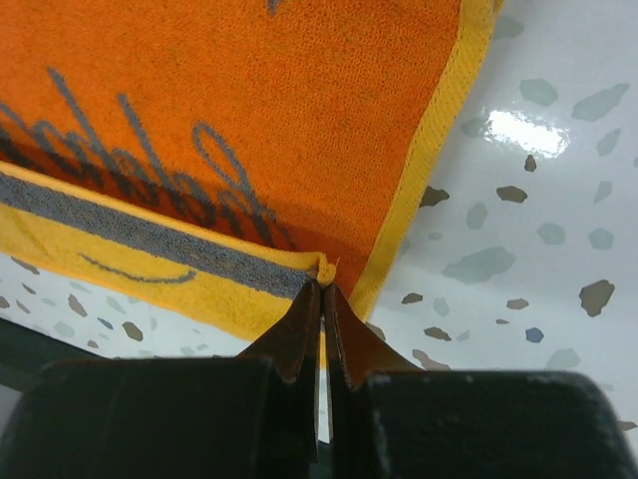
(1) Is it more than 8 cm from the camera to the surface at (x=418, y=143)?
Solution: yes
(2) how far away is the surface at (x=302, y=109) from the camera in this shot
Solution: 13.3 cm
(3) Estimate, in the real 3D scene, the distance from the surface at (x=137, y=300) to the surface at (x=306, y=200).
Solution: 14.3 cm
(4) The surface at (x=390, y=95) and the surface at (x=302, y=109): distance?
Solution: 3.0 cm
(5) Tell which is farther away: the surface at (x=306, y=200) or the surface at (x=296, y=73).
Solution: the surface at (x=306, y=200)
(6) What is the depth value of the surface at (x=390, y=95)?
Solution: 12.4 cm
(7) Check whether the distance from the camera to the surface at (x=137, y=300) is below 50 cm.
Solution: yes
(8) Work out how far the surface at (x=586, y=208) is from the camera's viewpoint.
Solution: 13.3 cm
